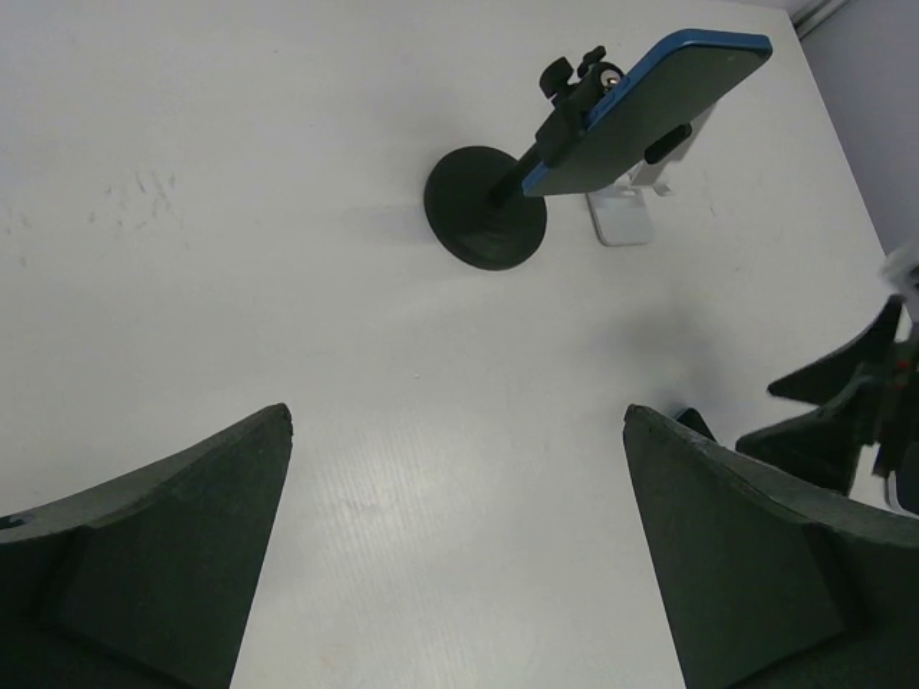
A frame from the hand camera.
Q1. My fingers vs the blue phone at [648, 106]: how far apart, left to right?
A1. Right 0.097 m

Q2. Estimate how much forward motion is left before the fingertips draw level with the blue phone at [648, 106].
A2. About 0.200 m

